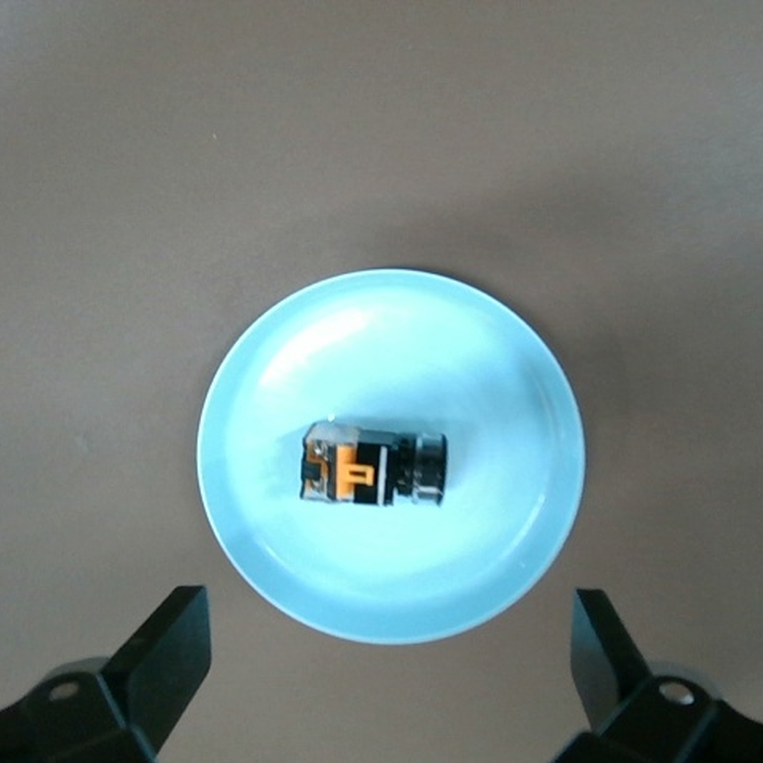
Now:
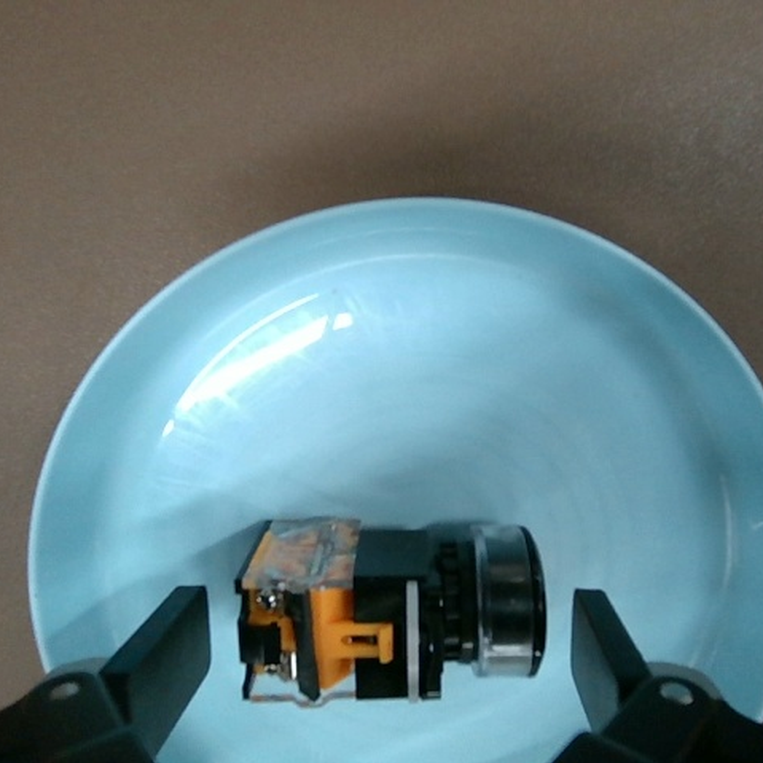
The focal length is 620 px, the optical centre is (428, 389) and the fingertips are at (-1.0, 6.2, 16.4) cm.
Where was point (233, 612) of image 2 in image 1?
[299, 454]
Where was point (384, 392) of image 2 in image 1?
[381, 361]
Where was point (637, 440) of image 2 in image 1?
[507, 398]
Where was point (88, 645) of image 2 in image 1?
[220, 475]
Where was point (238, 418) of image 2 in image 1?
[305, 368]
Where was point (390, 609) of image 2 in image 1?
[373, 459]
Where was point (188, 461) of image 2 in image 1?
[278, 388]
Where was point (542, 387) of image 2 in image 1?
[462, 366]
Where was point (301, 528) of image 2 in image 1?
[333, 425]
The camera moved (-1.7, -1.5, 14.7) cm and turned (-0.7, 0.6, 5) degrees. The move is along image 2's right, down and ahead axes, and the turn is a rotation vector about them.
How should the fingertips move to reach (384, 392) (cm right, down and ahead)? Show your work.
Match in image 1: (381, 361)
Lens distortion: small
Without the rotation = (381, 361) rotated by (0.7, -0.6, -5) degrees = (372, 358)
Disparity in y = 358 - 392 = -34 px
Pixels from centre = 358 - 389 = -31 px
Depth = (focal length * move down - pixels from centre * move ahead) / disparity = (620 * (-1.5) - (-31) * 14.7) / (-34) = (-930 - (-455.7)) / (-34) = -474.3 / (-34) = 14.0 cm
Right of the camera = (x - centre x) * depth / focal length = (384 - 428) * 14.0 / 620 = -1.0 cm
Down from the camera = (y - centre y) * depth / focal length = (392 - 389) * 14.0 / 620 = 0.1 cm
Offset = (right, down, depth) - fingertips = (-1.0, 0.1, 14.0) - (-1.0, 6.2, 16.4) = (0.0, -6.1, -2.4) cm
Between the fingers? no
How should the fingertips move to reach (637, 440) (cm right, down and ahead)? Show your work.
Match in image 1: (507, 398)
Lens distortion: small
Without the rotation = (507, 398) rotated by (0.7, -0.6, -5) degrees = (501, 384)
Disparity in x = 501 - 637 = -136 px
Pixels from centre = 501 - 428 = 73 px
Depth = (focal length * move right - pixels from centre * move ahead) / disparity = (620 * (-1.7) - 73 * 14.7) / (-136) = (-1054 - 1073.1) / (-136) = -2127.1 / (-136) = 15.6 cm
Right of the camera = (x - centre x) * depth / focal length = (637 - 428) * 15.6 / 620 = 5.3 cm
Down from the camera = (y - centre y) * depth / focal length = (440 - 389) * 15.6 / 620 = 1.3 cm
Offset = (right, down, depth) - fingertips = (5.3, 1.3, 15.6) - (-1.0, 6.2, 16.4) = (6.3, -4.9, -0.8) cm
Between the fingers? no
